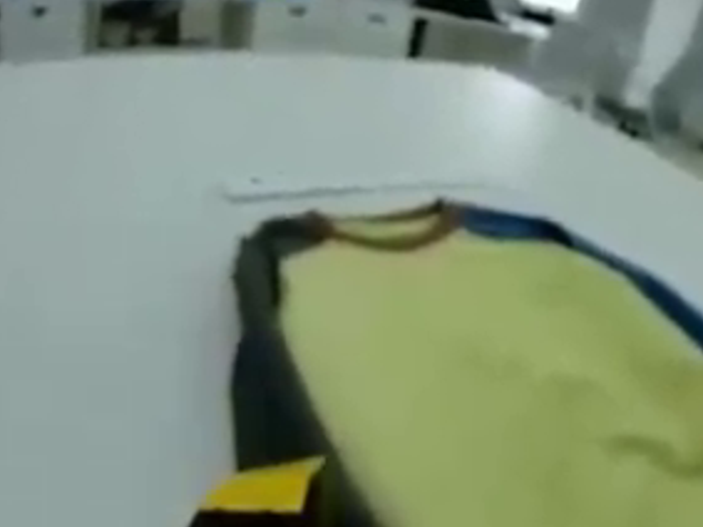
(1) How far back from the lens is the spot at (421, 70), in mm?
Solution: It's 1023 millimeters away.
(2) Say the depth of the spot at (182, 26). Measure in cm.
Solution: Roughly 407.4 centimeters.
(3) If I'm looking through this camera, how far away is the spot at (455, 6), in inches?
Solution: 104.6 inches, roughly.
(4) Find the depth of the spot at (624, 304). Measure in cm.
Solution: Somewhere near 34.7 centimeters.
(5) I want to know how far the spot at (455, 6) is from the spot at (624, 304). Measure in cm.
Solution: roughly 274.4 centimeters
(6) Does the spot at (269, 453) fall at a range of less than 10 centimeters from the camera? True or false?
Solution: False
